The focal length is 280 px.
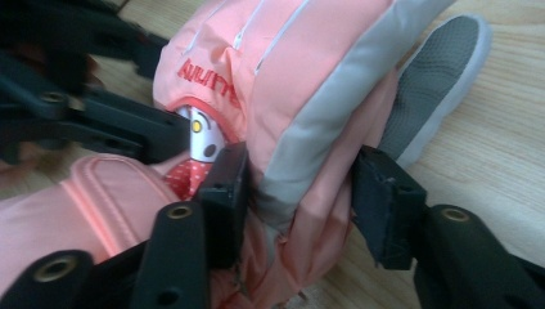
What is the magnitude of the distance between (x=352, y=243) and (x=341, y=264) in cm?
1.0

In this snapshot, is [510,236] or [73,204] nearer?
[73,204]

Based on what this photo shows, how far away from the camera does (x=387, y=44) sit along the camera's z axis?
2.55 inches

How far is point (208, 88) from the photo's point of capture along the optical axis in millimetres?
95

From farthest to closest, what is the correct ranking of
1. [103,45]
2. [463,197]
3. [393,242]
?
[103,45] → [463,197] → [393,242]

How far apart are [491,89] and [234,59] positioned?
121 millimetres

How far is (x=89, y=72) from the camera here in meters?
0.150

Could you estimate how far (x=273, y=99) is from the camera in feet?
0.250

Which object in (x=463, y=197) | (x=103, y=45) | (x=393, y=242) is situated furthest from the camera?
(x=103, y=45)

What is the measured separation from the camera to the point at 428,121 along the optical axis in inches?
4.18

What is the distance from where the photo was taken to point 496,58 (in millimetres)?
134

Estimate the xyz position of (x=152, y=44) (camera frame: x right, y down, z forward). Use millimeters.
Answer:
(-63, -58, 147)

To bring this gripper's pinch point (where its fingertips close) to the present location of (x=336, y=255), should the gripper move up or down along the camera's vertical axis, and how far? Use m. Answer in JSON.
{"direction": "down", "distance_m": 0.028}

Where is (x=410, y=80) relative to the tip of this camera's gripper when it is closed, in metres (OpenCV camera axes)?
(0.048, -0.037, 0.001)

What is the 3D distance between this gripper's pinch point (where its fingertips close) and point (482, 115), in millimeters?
92

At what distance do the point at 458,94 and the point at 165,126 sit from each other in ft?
0.343

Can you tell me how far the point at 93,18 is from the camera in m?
0.132

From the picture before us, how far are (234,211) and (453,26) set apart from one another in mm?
112

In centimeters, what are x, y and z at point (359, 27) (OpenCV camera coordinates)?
(2.0, -2.9, 6.3)

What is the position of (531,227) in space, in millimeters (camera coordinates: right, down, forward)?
(101, 28, 108)

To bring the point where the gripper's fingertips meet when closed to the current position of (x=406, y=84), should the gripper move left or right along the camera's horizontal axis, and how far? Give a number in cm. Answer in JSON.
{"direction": "right", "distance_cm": 4.7}

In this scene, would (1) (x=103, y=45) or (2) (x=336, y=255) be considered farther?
(1) (x=103, y=45)

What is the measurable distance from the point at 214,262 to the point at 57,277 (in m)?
0.032

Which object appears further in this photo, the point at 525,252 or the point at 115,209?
the point at 525,252

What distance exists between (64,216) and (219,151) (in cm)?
4.5

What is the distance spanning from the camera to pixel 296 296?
12.2 cm

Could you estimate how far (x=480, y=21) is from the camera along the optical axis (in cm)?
10.3
